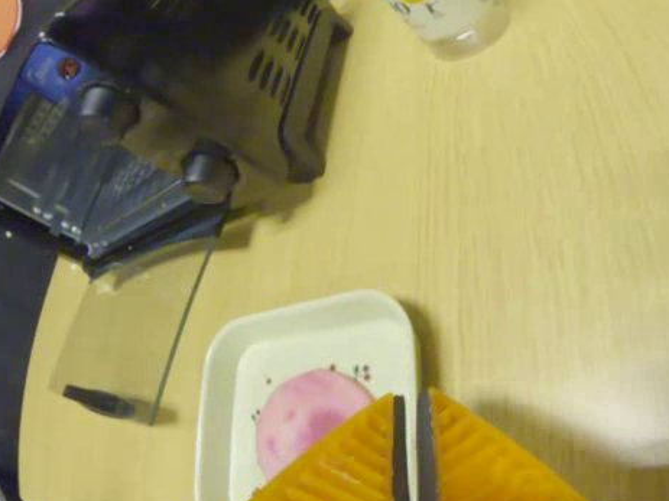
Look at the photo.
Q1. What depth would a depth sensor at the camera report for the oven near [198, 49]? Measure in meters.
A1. About 0.245 m from the camera.

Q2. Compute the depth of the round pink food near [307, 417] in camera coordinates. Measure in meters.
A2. Looks like 0.214 m.

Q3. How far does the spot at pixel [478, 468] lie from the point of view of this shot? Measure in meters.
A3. I'd say 0.099 m.

